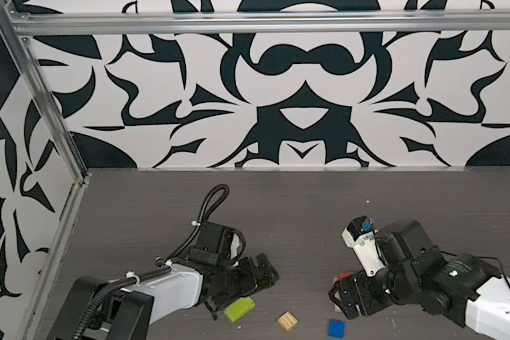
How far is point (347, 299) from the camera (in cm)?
73.3
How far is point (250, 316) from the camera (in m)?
0.964
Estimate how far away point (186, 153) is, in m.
1.245
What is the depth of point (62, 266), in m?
1.103
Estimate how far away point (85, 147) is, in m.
1.222
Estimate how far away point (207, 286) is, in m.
0.734
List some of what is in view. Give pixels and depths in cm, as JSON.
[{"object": "dark blue cube block", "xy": [339, 329], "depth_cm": 94.9}, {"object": "aluminium corner frame post", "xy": [64, 131], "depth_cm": 116.7}, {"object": "ribbed natural wood square block", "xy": [287, 320], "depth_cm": 94.9}]
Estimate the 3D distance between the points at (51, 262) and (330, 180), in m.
0.724
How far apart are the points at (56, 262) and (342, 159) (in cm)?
75.7
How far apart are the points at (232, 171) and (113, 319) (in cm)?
79.1
